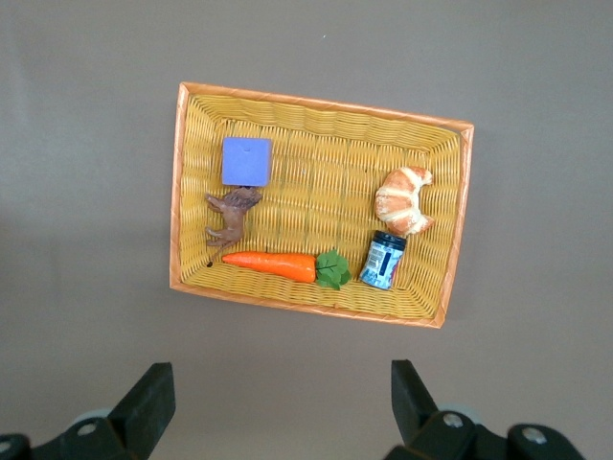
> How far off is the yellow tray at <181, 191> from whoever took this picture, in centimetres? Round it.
50
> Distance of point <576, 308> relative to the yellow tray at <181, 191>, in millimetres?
618
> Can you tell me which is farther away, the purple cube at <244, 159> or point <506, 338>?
point <506, 338>
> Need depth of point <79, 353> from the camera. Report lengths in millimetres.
596
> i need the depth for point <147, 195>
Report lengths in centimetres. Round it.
56
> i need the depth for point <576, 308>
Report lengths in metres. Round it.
0.57
